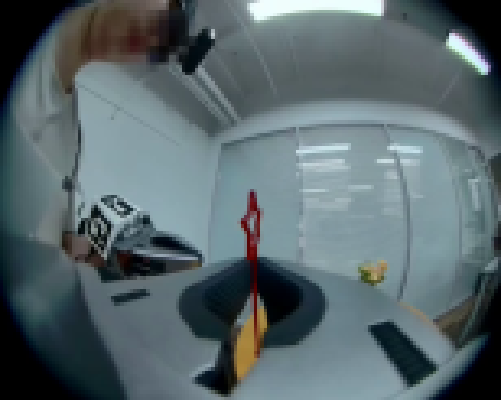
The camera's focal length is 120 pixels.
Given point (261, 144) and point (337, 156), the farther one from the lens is point (261, 144).
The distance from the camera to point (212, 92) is 108 centimeters.
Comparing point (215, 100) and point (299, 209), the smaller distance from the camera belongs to point (299, 209).
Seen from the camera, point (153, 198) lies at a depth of 98 centimeters.
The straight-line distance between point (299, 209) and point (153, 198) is 141 centimeters.
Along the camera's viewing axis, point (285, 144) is 122 centimeters out.
